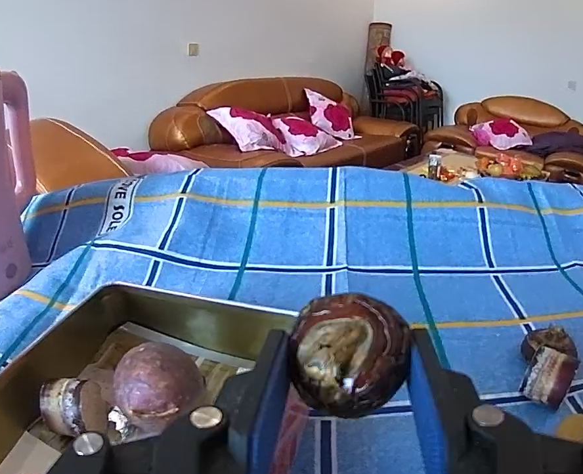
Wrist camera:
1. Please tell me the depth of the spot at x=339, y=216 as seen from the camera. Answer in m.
around 0.39 metres
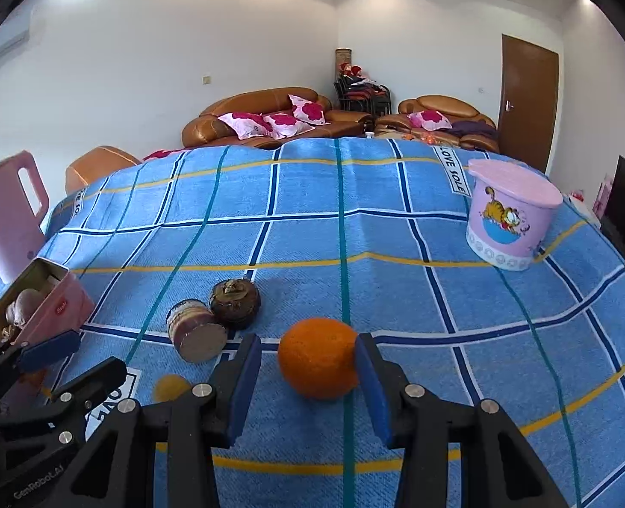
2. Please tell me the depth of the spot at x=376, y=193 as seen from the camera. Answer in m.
around 0.29 metres
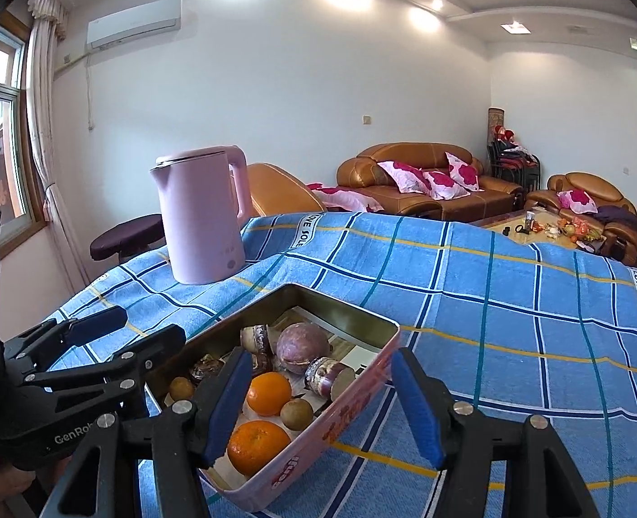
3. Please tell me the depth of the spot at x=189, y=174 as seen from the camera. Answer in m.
around 0.36 metres
